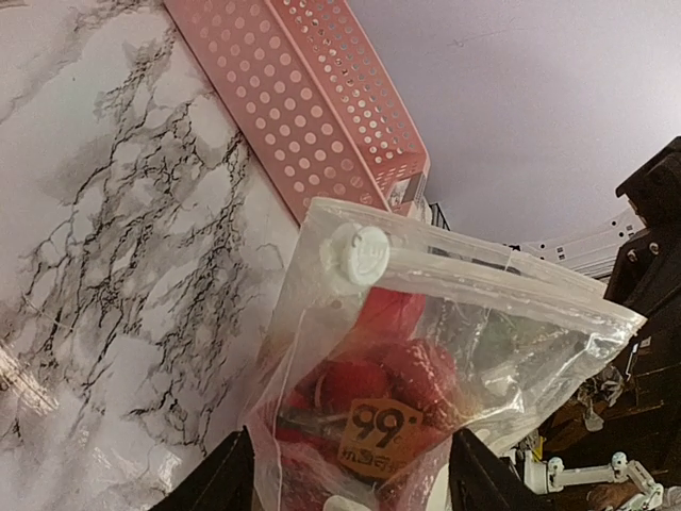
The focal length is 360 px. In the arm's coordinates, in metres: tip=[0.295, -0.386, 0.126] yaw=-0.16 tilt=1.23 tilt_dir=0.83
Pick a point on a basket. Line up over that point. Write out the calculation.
Basket: at (294, 68)
Spot straight below the gripper: (156, 430)
Gap right in the picture ~ 0.003 m
Gap up in the picture ~ 0.224 m
Picture right, in the arm's axes = (cos(yaw), sin(yaw)) = (cos(-0.16), sin(-0.16)) = (0.987, -0.159)
Picture up, in the arm's axes = (-sin(yaw), cos(yaw)) = (0.159, 0.987)
Move = gap right * picture right + gap up * picture up = 0.003 * (0.987, -0.159) + 0.224 * (0.159, 0.987) = (0.039, 0.221) m
New position = tip + move = (0.295, -0.386) + (0.039, 0.221) = (0.334, -0.165) m
Length of the move = sqrt(0.039**2 + 0.221**2) = 0.224 m
Lined up before moving (within 0.02 m)? 0.224 >= 0.02, so no
